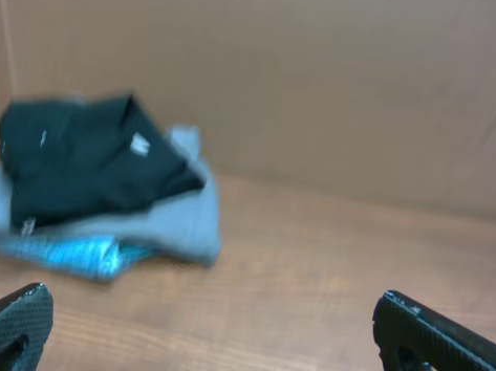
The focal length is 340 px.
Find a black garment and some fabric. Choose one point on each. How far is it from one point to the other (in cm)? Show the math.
Black garment: pixel (92, 162), depth ≈ 36.5 cm
Fabric: pixel (174, 230), depth ≈ 36.4 cm
Gap in the image plane ≈ 11.3 cm
Depth gap = 36.5 - 36.4 = 0.1 cm
Distance = √(gap in the image plane² + depth gap²) = √(11.3² + 0.1²) = 11.3 cm
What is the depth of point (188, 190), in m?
0.41
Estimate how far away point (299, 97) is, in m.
0.55
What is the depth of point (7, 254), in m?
0.35
